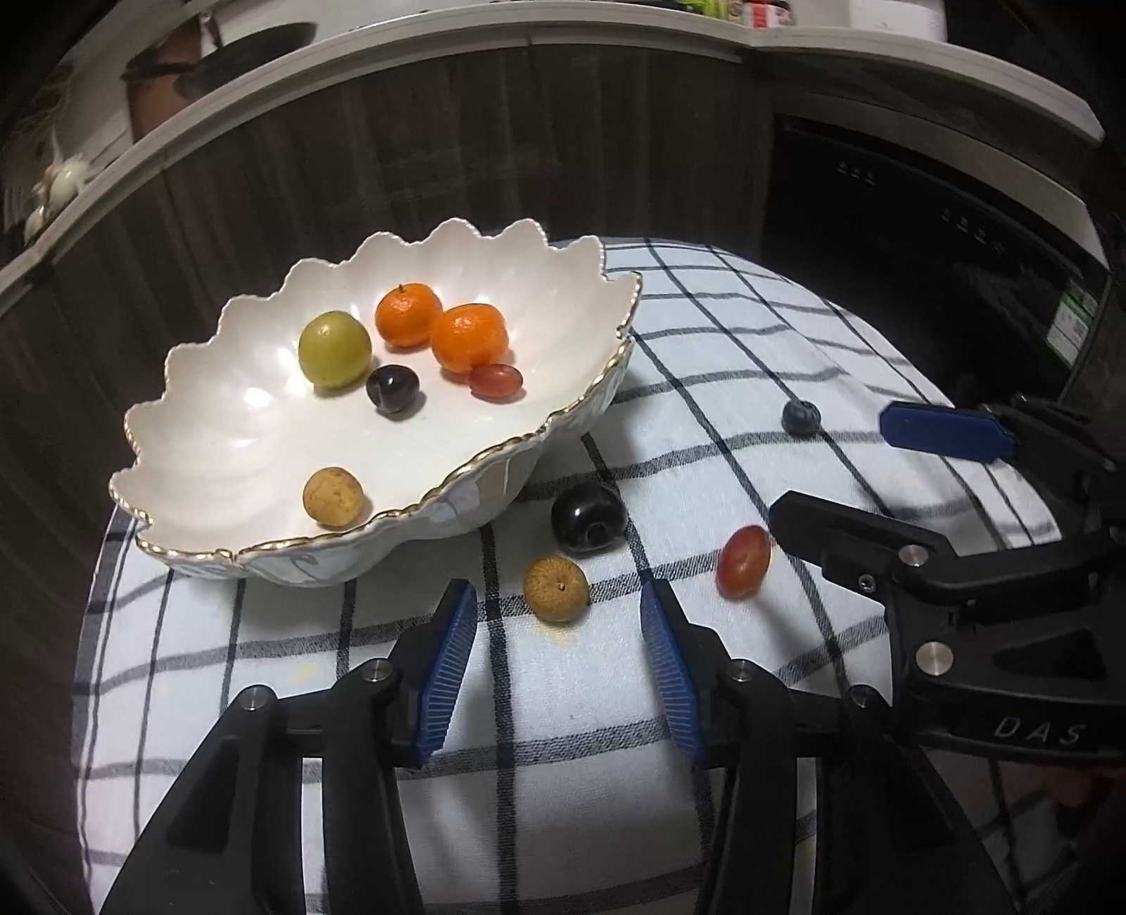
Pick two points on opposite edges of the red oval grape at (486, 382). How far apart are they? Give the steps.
Physical size ≈ 3.0 cm
Endpoints: (466, 382), (523, 382)
Size in pixels = 523 − 466 = 57 px
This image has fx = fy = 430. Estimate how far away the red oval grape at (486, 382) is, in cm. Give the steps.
Distance = focal length × physical size / size in pixels = 430 × 3.0 / 57 = 22.6 cm
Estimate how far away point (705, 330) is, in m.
0.27
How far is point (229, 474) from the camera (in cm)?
19.2
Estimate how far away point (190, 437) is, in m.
0.18
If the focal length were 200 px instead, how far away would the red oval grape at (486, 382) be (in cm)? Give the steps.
Distance = focal length × physical size / size in pixels = 200 × 3.0 / 57 = 10.5 cm
